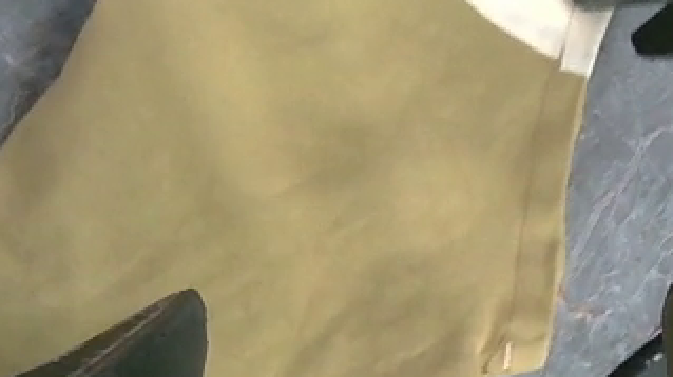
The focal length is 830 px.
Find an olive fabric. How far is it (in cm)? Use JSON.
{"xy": [306, 121], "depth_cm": 22.7}
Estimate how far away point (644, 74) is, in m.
0.331
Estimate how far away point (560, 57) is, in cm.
28.5
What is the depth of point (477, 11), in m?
0.270
